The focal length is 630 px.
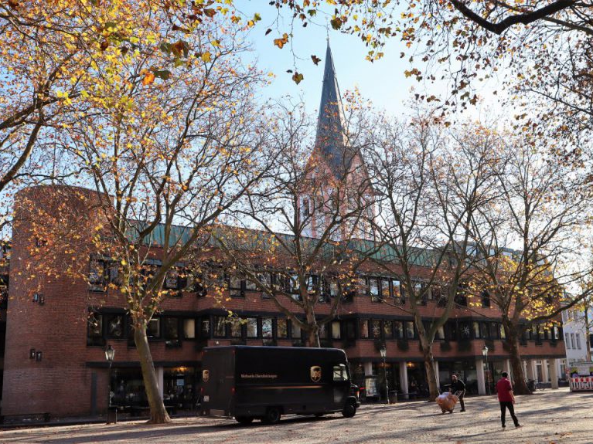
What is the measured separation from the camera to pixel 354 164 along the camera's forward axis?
33058 millimetres

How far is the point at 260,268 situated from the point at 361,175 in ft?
25.2

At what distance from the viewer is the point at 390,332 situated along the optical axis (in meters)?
48.0

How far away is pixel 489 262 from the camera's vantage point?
38026 mm

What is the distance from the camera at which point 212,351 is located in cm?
2304

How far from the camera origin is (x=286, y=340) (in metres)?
43.1

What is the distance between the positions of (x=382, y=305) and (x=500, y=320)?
45.1 feet

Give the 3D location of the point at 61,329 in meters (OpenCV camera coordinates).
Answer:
(-12.88, 5.89, 34.81)

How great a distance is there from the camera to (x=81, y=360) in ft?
115

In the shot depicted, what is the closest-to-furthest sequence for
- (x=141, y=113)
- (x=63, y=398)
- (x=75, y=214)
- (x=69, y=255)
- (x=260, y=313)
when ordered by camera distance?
(x=141, y=113)
(x=75, y=214)
(x=69, y=255)
(x=63, y=398)
(x=260, y=313)

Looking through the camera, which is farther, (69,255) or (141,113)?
(69,255)

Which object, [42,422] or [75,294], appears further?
[75,294]

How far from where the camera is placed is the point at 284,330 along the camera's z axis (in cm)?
4341

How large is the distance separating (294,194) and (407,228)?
9477 millimetres

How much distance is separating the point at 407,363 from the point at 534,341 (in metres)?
15.5

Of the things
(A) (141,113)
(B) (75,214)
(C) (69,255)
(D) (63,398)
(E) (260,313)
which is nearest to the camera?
(A) (141,113)

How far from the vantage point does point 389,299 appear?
4821cm

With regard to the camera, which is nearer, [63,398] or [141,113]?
[141,113]

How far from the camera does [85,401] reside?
113 feet

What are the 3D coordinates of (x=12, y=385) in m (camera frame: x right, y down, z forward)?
(-15.42, 8.92, 34.59)

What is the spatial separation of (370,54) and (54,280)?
28.1 m

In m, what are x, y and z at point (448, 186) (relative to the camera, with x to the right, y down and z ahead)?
(8.36, -1.95, 34.27)

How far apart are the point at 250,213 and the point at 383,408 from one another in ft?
41.9
